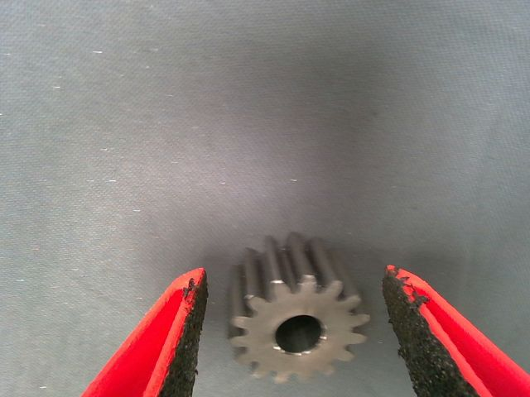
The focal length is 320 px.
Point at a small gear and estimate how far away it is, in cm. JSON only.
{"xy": [295, 295], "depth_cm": 9.1}
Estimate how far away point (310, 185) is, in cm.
10.6
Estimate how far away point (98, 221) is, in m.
0.102
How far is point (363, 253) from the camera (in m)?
0.119
